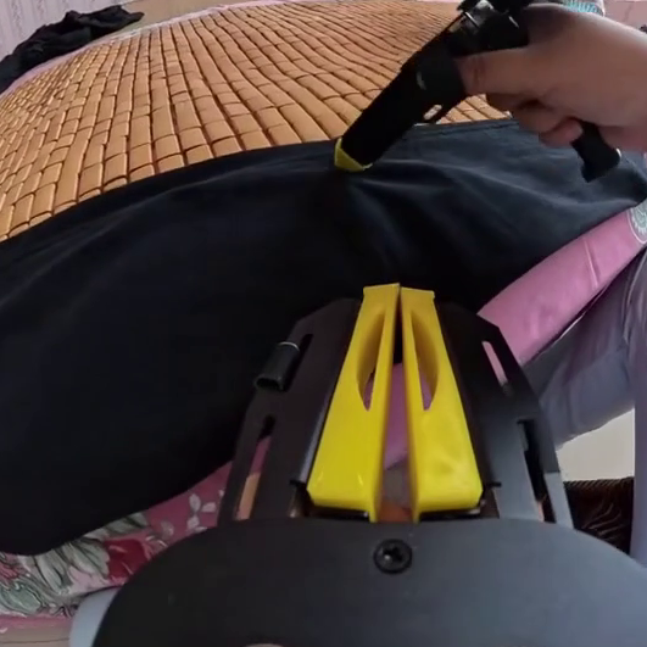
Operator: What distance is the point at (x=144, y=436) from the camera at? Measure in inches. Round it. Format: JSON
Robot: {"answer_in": 7}
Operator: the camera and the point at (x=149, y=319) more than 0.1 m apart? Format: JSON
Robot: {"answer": true}
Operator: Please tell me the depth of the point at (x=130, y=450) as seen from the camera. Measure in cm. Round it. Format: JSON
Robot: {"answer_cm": 18}
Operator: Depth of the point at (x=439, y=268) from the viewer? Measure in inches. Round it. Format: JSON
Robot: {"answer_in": 9}
